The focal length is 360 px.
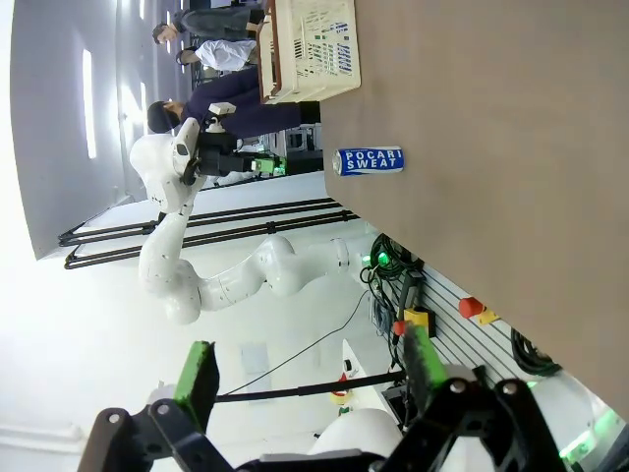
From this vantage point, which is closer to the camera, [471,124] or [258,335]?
[471,124]

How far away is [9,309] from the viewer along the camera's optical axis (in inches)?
69.83

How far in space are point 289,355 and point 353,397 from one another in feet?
3.414

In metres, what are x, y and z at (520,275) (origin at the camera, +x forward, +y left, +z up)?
(0.395, -0.262, -0.041)

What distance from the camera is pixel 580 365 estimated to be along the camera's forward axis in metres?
0.295

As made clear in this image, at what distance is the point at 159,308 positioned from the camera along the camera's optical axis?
200.7 cm

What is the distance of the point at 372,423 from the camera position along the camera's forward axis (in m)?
0.409

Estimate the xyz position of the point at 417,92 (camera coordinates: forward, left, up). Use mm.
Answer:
(570, -183, 265)

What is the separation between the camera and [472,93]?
428 millimetres

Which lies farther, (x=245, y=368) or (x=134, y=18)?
(x=134, y=18)

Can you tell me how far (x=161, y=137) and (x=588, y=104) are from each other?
748 millimetres

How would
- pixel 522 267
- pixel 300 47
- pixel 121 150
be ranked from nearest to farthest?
1. pixel 522 267
2. pixel 300 47
3. pixel 121 150

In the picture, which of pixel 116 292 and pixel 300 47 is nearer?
pixel 300 47

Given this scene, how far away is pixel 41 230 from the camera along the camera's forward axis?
6.421 feet

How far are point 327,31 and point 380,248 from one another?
0.634 meters

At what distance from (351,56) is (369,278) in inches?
25.36

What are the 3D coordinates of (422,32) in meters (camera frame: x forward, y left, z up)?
(0.506, -0.184, 0.355)

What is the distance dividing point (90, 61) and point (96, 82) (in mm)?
283

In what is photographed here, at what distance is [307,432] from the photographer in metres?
2.447

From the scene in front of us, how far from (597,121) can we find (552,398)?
0.396 m

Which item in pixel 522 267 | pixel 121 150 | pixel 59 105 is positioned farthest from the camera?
pixel 121 150

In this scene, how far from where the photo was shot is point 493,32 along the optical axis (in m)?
0.353

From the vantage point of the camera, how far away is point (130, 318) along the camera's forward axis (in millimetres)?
1984
